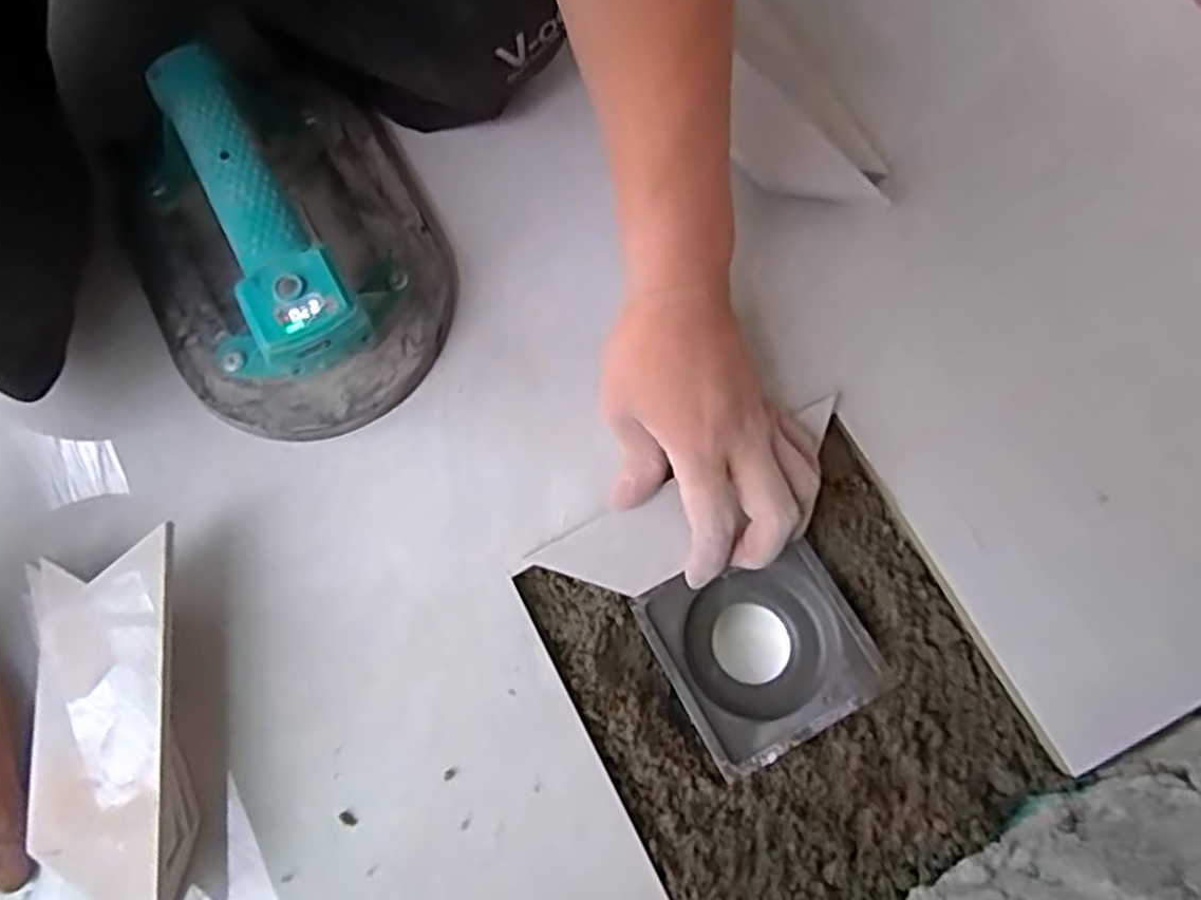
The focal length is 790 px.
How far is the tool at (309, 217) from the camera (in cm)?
43.9
